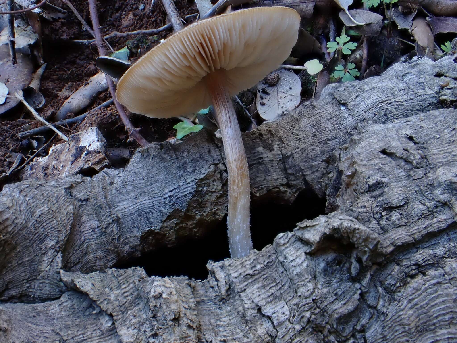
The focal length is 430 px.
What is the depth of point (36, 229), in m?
0.121
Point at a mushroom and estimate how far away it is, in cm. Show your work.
Position in the image: (214, 82)
Edges: (218, 16), (231, 255)
Span in the image = √((231 - 218)² + (255 - 16)²) = 239 px
Real span ≈ 7.5 cm
Depth = focal length · real span / span in the image = 430 · 7.5 / 239 = 13.5 cm
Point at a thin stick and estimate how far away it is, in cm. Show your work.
Position in the image: (127, 34)
Edges: (71, 41), (172, 26)
Span in the image = √((172 - 71)² + (41 - 26)²) = 102 px
Real span ≈ 5.0 cm
Depth = focal length · real span / span in the image = 430 · 5.0 / 102 = 21.1 cm
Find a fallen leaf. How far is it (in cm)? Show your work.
Position in the image: (278, 95)
Edges: (259, 113), (298, 77)
Span in the image = √((298 - 259)² + (113 - 77)²) = 53 px
Real span ≈ 2.3 cm
Depth = focal length · real span / span in the image = 430 · 2.3 / 53 = 18.7 cm
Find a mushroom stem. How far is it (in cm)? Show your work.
Position in the image: (233, 167)
Edges: (219, 69), (245, 254)
Span in the image = √((245 - 219)² + (254 - 69)²) = 187 px
Real span ≈ 6.0 cm
Depth = focal length · real span / span in the image = 430 · 6.0 / 187 = 13.8 cm
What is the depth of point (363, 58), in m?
0.191
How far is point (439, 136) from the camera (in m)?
0.123
